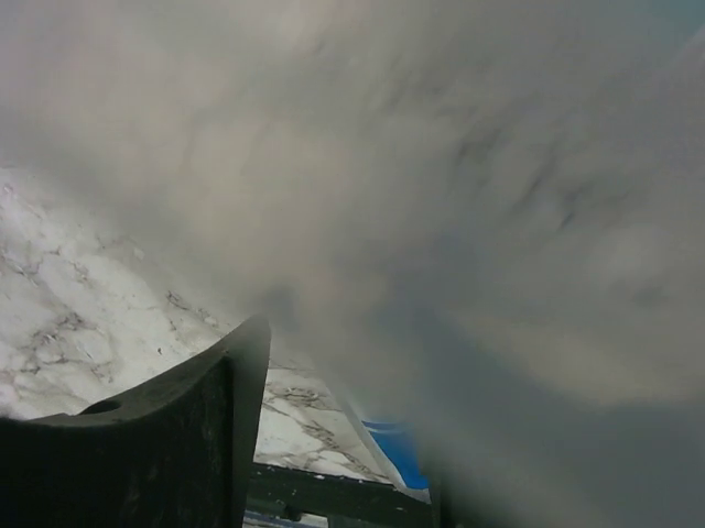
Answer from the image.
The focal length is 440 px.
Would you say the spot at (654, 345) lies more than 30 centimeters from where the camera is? no
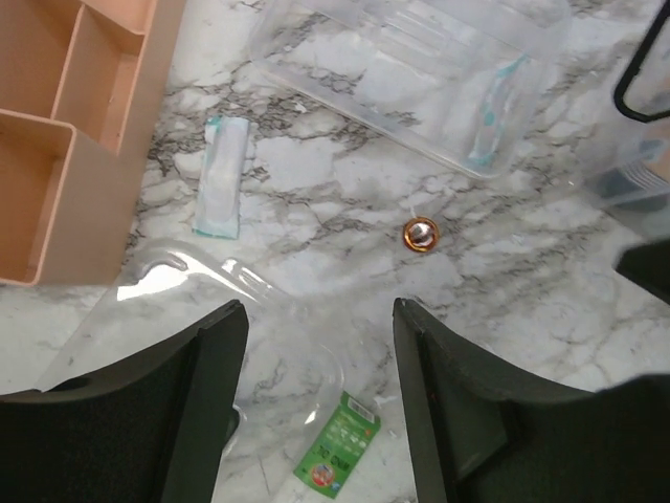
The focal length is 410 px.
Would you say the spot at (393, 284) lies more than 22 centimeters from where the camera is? yes
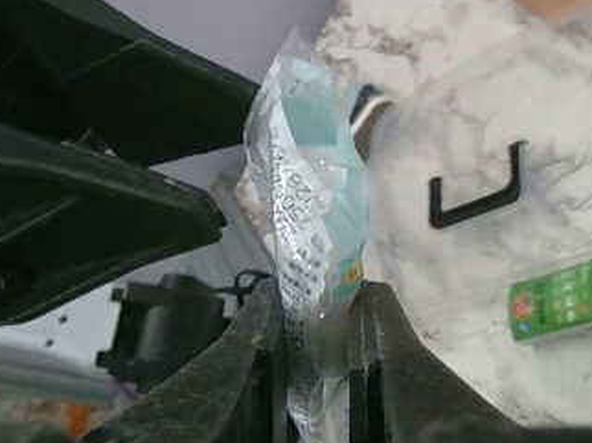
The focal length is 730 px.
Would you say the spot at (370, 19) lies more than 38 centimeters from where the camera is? yes
